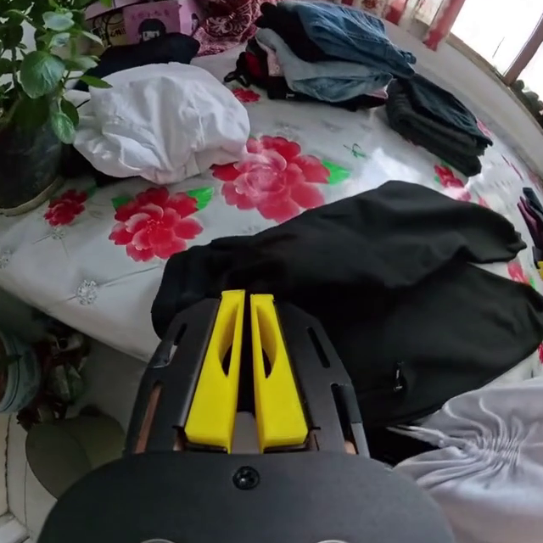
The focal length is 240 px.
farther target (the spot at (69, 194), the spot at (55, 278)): The spot at (69, 194).
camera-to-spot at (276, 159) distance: 53.6 cm.
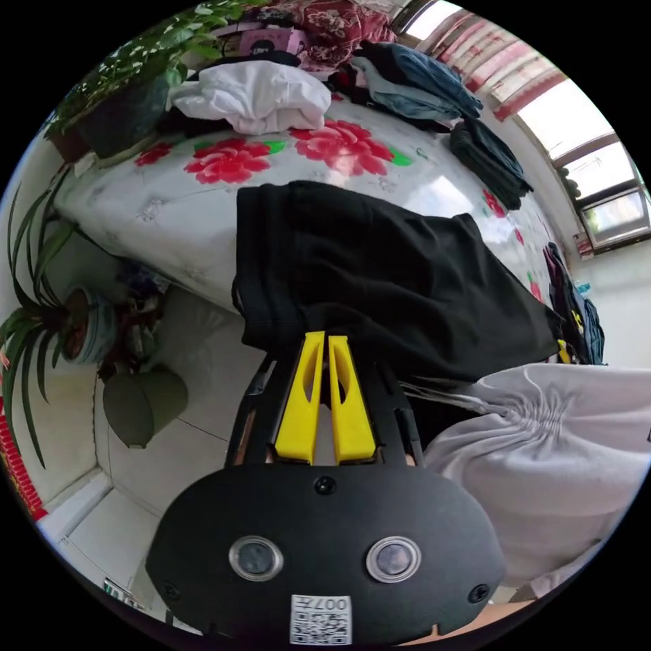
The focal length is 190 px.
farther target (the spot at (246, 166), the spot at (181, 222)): The spot at (246, 166).
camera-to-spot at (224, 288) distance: 29.3 cm.
